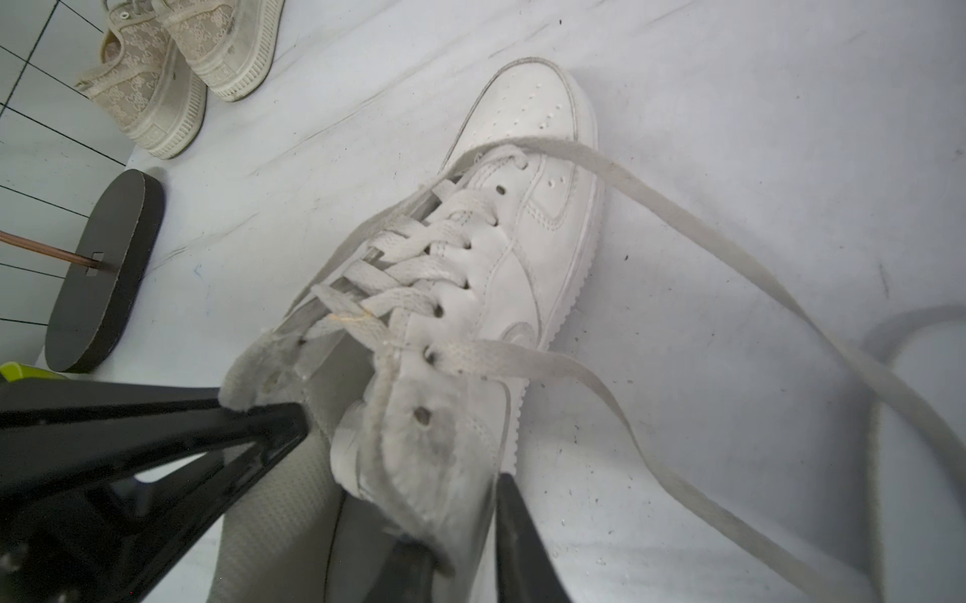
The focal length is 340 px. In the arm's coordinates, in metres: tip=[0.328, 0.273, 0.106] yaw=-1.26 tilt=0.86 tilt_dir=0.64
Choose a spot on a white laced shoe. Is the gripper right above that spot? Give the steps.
White laced shoe: at (424, 321)
Spot straight below the gripper: (472, 493)
Error right in the image ~ -0.007 m
Error up in the image ~ 0.042 m
Image right, in the arm's axes = (cos(yaw), sin(yaw)) = (cos(-1.26), sin(-1.26)) = (0.306, -0.952)
Image up, in the arm's axes = (-sin(yaw), cos(yaw)) = (0.952, 0.306)
Move = error right * image right + error up * image up = -0.007 * (0.306, -0.952) + 0.042 * (0.952, 0.306) = (0.038, 0.020) m
Target = tip + move = (0.328, 0.273) + (0.038, 0.020) = (0.366, 0.293) m
Length of the move = sqrt(0.038**2 + 0.020**2) = 0.043 m
Lined up (within 0.02 m)? 0.043 >= 0.02, so no
